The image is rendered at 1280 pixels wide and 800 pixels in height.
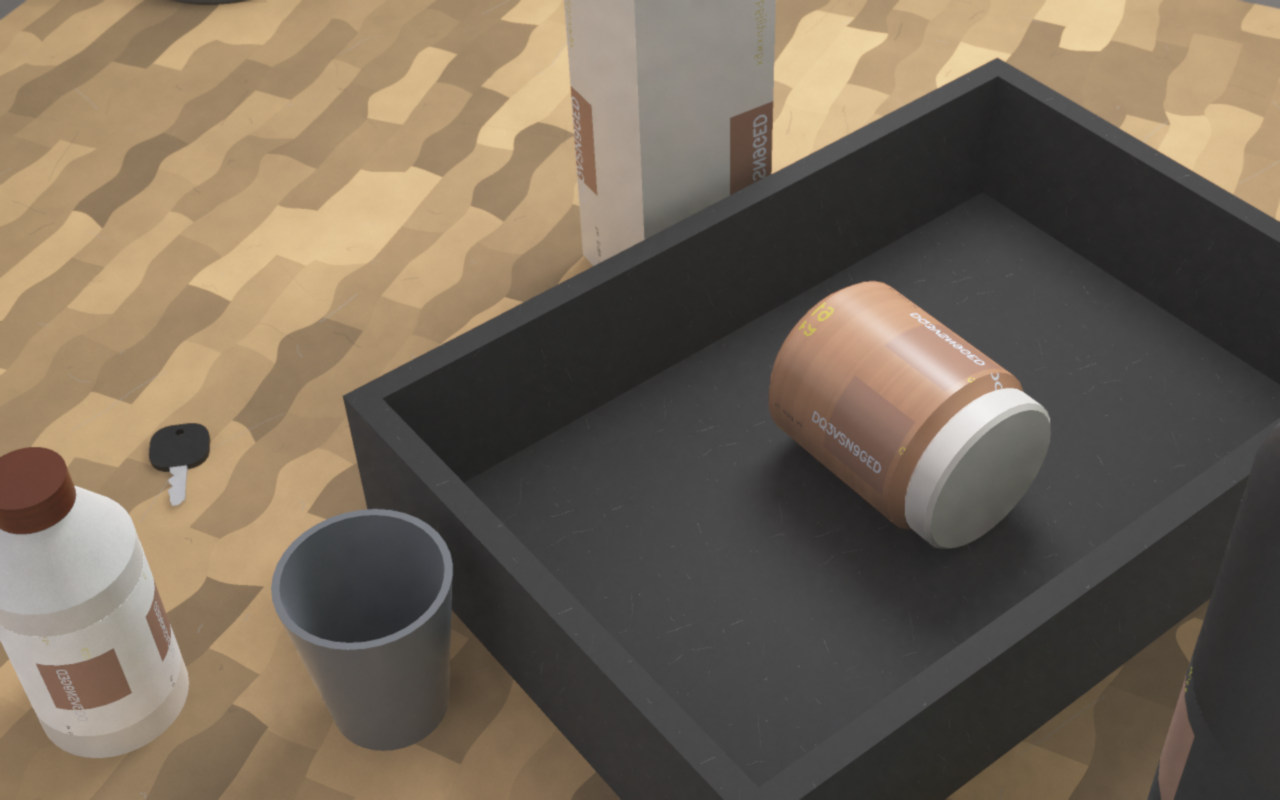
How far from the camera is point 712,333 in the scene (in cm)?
81.9

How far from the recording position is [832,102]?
966mm

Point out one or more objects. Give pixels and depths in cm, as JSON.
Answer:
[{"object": "bottle", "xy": [82, 612], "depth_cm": 61.3}, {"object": "cup", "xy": [365, 601], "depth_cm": 67.7}]

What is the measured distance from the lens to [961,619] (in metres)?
0.700

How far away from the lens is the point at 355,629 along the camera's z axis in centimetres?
68.2

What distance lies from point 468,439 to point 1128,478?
289 mm

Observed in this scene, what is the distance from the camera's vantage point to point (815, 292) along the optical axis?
2.778 feet

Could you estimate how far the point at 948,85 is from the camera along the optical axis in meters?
0.844

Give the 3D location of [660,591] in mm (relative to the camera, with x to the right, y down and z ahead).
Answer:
(9, 80, 716)

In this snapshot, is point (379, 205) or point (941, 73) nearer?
point (379, 205)

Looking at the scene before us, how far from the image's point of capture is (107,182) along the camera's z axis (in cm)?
93.7

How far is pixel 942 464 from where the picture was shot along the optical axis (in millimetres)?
675

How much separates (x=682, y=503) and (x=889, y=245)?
0.203m

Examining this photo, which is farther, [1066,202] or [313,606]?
[1066,202]

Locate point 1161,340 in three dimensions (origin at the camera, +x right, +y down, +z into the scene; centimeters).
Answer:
(24.7, -2.8, 81.4)

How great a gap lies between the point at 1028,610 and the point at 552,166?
1.387 ft

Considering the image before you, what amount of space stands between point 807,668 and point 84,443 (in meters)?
0.353
